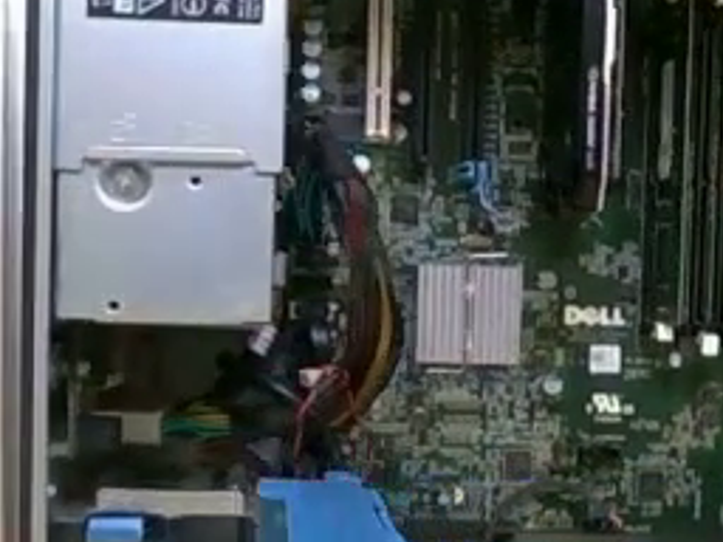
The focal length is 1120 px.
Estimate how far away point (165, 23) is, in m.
0.328
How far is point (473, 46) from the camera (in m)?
0.474
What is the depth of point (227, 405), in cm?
43.1
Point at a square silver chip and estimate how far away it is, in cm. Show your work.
Position in the image: (470, 300)
Opposite edges: (470, 261), (470, 365)
Apparent size = 365 - 261 = 104 px
Physical size ≈ 4.4 cm
Depth = focal length * physical size / apparent size = 1120 * 4.4 / 104 = 47.4 cm
